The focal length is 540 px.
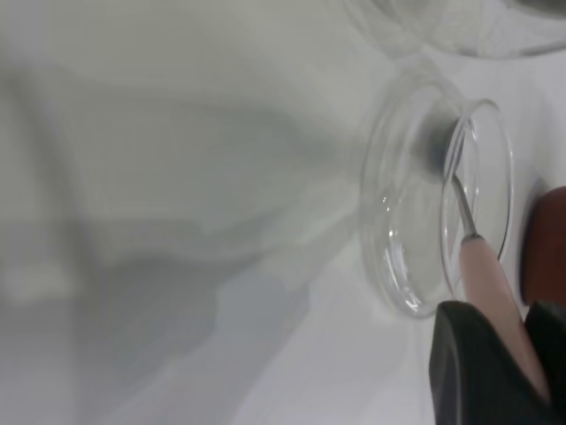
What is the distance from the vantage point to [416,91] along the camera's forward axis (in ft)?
0.669

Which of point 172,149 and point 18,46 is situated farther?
point 172,149

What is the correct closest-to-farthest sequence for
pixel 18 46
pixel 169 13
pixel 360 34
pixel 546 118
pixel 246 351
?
pixel 18 46 < pixel 169 13 < pixel 246 351 < pixel 360 34 < pixel 546 118

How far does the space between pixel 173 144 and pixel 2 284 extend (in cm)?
4.4

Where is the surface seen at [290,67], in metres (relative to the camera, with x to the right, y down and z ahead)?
(0.000, -0.041, 0.146)

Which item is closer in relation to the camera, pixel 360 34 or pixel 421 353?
pixel 360 34

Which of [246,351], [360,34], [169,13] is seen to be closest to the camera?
[169,13]

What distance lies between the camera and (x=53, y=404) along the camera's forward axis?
10.4 cm

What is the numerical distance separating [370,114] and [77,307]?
11.4cm

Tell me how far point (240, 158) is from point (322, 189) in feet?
0.121

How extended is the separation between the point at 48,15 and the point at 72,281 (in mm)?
48

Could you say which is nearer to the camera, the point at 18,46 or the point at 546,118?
the point at 18,46

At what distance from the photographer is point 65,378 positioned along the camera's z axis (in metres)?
0.105

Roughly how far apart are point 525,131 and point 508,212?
0.164 ft

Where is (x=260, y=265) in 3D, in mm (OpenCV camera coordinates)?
(-8, 12, 146)

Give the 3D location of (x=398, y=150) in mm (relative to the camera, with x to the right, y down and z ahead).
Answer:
(40, -25, 199)

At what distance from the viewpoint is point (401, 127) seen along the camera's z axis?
19.8 cm

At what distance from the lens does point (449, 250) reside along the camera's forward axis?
0.810 ft

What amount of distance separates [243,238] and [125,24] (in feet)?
0.190

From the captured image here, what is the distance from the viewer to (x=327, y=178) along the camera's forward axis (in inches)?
6.51

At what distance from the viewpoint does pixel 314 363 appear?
172mm

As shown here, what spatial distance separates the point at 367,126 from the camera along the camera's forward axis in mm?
180

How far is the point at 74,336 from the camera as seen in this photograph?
0.346 feet
